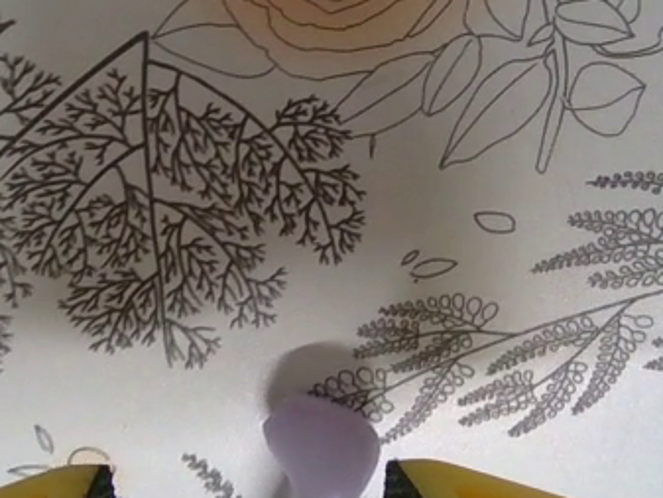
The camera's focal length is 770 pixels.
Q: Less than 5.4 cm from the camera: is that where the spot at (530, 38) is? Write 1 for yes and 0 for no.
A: 0
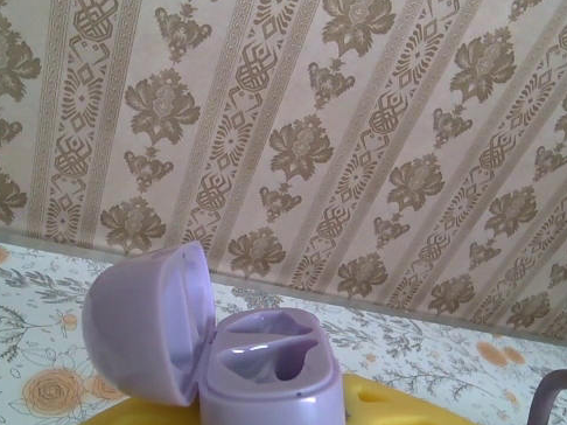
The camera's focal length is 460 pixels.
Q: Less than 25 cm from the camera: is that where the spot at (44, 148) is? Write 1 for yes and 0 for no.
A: 0
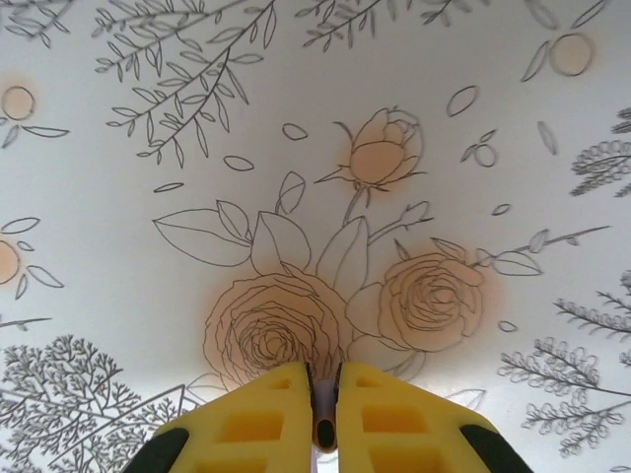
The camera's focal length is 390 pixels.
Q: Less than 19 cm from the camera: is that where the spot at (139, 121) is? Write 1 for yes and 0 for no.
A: 1
